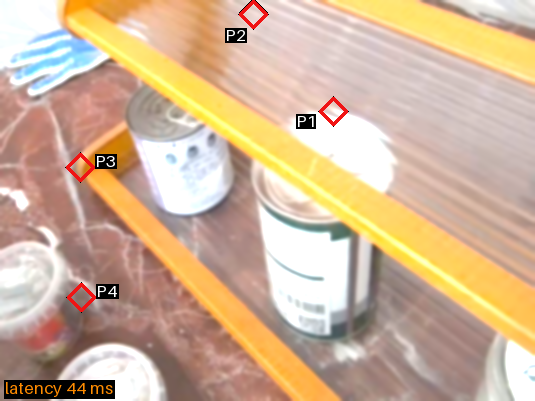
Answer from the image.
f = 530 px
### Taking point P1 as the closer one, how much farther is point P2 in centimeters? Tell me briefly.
Around 6.7 centimeters, I think.

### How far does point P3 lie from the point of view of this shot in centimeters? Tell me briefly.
I'd say 46.7 centimeters.

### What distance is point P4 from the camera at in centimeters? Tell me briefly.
Maybe 42.0 centimeters.

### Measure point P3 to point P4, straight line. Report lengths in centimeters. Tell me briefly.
About 11.5 centimeters apart.

